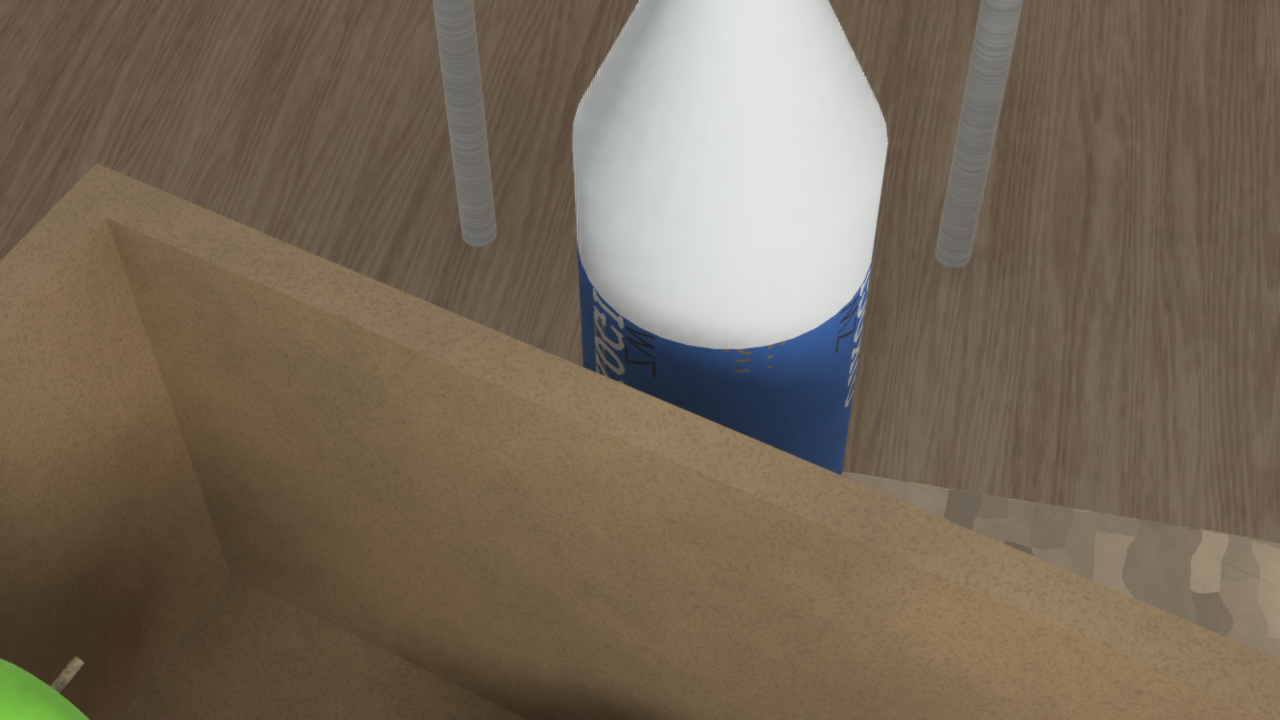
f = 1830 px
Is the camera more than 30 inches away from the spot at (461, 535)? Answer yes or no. no
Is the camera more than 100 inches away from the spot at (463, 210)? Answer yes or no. no
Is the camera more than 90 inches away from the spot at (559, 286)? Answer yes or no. no
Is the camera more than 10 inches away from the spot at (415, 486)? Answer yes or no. yes
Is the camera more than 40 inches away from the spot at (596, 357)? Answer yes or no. no
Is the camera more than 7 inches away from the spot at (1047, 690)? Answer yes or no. yes
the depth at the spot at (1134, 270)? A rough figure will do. It's about 57 inches away.
